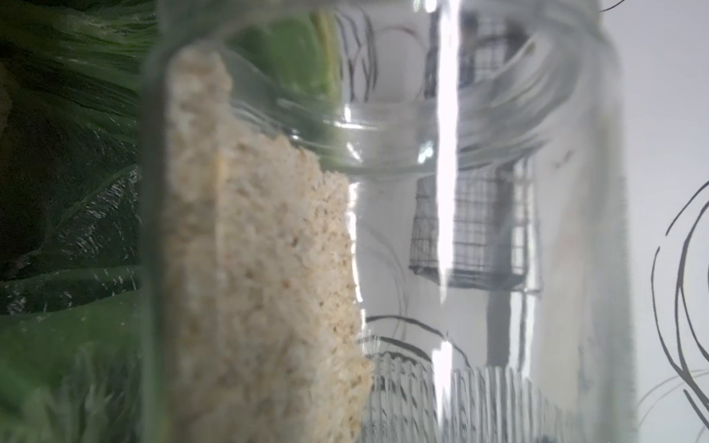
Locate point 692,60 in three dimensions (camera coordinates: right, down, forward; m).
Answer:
(0.372, -0.166, 0.368)

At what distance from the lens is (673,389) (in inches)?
12.37

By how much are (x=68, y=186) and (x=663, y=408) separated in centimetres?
51.8

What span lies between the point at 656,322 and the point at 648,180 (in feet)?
0.460

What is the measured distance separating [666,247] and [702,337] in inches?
3.46

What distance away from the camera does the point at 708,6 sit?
374mm

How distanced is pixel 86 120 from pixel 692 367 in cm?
53.3

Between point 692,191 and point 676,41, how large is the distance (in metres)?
0.164

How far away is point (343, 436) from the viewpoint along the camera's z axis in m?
0.168

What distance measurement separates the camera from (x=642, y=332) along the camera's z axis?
333mm

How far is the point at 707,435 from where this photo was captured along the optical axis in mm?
298

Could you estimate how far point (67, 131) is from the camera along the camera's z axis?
0.246 meters

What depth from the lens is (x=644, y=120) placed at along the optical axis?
1.225 ft

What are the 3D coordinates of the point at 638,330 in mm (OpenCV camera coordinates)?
(293, 105, 335)

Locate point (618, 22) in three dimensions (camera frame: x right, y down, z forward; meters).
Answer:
(0.313, -0.219, 0.408)

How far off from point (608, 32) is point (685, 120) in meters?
0.131

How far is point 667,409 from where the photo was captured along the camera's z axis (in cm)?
31.3

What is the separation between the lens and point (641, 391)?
12.74 inches
